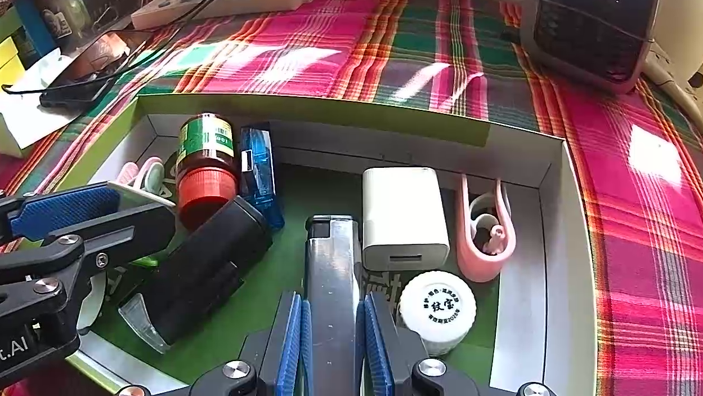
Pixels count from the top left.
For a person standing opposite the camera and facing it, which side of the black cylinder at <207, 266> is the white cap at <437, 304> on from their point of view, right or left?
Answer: left
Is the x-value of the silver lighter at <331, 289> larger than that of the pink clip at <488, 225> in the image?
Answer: no
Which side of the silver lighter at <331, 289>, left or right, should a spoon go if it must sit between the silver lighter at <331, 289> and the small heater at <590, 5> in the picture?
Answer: right
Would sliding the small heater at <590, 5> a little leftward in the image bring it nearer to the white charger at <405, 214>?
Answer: yes
